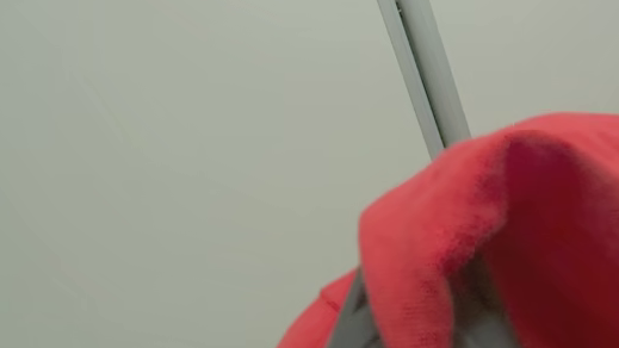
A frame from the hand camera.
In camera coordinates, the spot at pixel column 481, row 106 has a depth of 795 millimetres.
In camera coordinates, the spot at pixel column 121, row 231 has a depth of 607 millimetres.
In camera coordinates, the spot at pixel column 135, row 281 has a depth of 612 millimetres.
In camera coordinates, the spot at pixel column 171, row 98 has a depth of 627 millimetres.
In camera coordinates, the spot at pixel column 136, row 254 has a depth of 613 millimetres.
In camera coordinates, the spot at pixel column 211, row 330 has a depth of 643 millimetres.
